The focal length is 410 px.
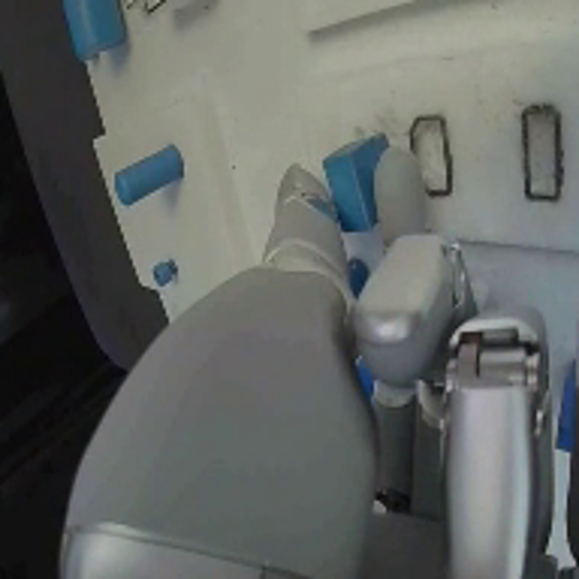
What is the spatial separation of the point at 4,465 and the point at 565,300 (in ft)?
3.899

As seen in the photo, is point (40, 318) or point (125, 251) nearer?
point (125, 251)

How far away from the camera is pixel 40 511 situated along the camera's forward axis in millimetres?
761

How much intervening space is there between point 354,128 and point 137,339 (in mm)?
371

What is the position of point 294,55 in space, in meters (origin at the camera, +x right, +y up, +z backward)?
(0.001, 0.075, -0.155)

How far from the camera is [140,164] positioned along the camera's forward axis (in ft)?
0.669

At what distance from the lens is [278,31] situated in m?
0.155

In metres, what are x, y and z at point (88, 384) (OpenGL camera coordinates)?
(-0.577, -0.217, -1.100)

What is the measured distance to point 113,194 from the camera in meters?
0.296

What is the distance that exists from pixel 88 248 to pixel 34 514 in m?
0.623

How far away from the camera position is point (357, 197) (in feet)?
0.423

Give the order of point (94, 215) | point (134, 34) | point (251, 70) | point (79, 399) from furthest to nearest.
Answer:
point (79, 399) > point (94, 215) > point (134, 34) > point (251, 70)

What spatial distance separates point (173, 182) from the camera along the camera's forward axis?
232 mm

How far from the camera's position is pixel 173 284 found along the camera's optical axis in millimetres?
283

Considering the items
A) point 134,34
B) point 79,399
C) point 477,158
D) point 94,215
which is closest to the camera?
point 477,158

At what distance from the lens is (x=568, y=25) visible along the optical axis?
3.45 inches

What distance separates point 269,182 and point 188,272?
9.3 centimetres

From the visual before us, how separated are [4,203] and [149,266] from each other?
90.8cm

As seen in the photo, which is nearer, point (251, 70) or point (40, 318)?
point (251, 70)

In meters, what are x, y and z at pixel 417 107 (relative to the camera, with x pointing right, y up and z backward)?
(0.041, 0.048, -0.124)

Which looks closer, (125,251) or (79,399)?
(125,251)

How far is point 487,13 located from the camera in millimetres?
102

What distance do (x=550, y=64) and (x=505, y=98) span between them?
16 mm
